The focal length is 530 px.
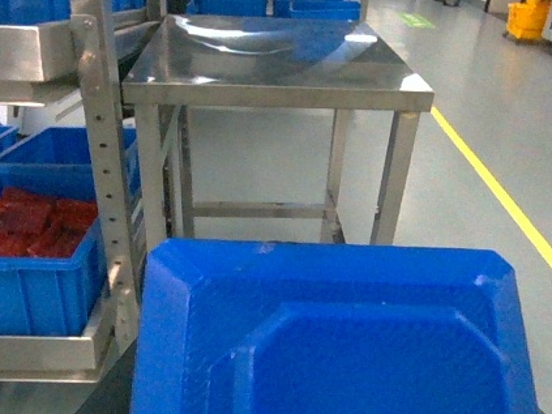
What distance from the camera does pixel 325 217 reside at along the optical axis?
1.771 meters

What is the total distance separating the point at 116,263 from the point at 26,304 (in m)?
0.177

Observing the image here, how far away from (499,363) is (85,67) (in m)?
0.854

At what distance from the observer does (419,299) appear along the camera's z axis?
0.068m

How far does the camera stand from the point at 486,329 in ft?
0.216

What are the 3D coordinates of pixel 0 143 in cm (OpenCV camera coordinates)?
(-85.1, -19.8, 159.9)

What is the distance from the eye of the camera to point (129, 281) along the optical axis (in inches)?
41.27

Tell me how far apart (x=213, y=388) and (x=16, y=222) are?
1.293 m

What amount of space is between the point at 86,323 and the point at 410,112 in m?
0.726

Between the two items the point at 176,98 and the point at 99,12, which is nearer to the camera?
the point at 99,12

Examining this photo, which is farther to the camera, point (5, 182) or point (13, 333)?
point (5, 182)

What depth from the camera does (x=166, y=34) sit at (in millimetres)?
1240

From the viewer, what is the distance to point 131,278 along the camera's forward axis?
41.19 inches

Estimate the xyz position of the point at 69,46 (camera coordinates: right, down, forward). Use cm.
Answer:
(-31.0, -24.2, 78.3)

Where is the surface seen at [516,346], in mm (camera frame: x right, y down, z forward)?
(30, 18, 67)

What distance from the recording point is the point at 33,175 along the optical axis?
1328 millimetres

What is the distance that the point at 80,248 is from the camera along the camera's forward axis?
3.124ft

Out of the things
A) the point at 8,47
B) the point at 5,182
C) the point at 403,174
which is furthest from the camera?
the point at 5,182

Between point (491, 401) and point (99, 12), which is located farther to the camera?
point (99, 12)

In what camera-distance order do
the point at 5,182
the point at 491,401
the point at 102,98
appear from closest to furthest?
the point at 491,401 < the point at 102,98 < the point at 5,182

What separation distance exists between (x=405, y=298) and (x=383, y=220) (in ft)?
3.399

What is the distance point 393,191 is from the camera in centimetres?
105.5

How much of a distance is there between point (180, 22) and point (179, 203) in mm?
593
